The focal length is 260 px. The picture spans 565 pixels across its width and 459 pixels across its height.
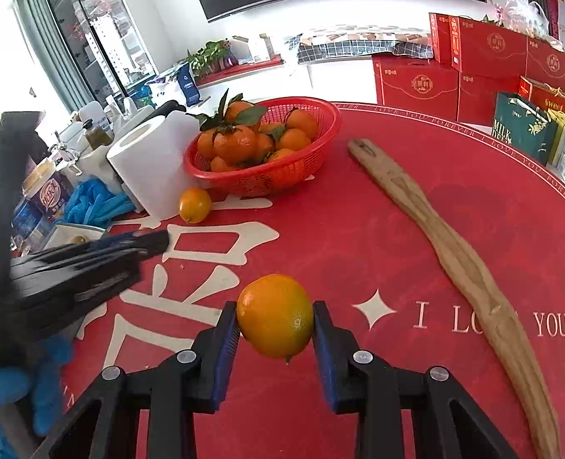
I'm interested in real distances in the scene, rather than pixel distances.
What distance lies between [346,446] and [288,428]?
0.116ft

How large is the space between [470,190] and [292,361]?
0.704 feet

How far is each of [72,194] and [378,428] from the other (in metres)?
0.46

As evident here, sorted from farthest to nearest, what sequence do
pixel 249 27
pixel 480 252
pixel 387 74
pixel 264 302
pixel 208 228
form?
1. pixel 249 27
2. pixel 387 74
3. pixel 208 228
4. pixel 480 252
5. pixel 264 302

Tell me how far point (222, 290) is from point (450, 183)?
0.23 metres

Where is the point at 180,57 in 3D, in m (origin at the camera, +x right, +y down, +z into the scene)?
(-0.812, -1.420, 1.627)

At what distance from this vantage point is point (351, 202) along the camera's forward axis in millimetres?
219

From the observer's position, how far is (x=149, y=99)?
5.805 feet

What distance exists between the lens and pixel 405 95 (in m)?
1.02

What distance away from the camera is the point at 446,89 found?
2.992 feet

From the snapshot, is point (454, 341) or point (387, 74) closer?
point (454, 341)

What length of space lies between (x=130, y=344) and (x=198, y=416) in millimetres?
92

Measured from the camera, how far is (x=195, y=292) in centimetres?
19.5

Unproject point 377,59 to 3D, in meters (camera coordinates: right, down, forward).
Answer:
(0.491, -0.876, 1.042)

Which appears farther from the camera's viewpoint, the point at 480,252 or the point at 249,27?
the point at 249,27

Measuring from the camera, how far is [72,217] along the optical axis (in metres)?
0.31

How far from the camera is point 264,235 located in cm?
21.8

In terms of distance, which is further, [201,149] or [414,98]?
[414,98]

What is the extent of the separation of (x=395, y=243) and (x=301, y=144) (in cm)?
13.2

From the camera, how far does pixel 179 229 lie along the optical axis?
0.838 ft

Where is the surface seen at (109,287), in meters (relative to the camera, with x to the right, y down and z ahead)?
(-0.077, 0.025, 0.094)

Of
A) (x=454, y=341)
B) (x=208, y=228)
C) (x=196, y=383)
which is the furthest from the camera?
(x=208, y=228)

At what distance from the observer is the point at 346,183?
9.33 inches
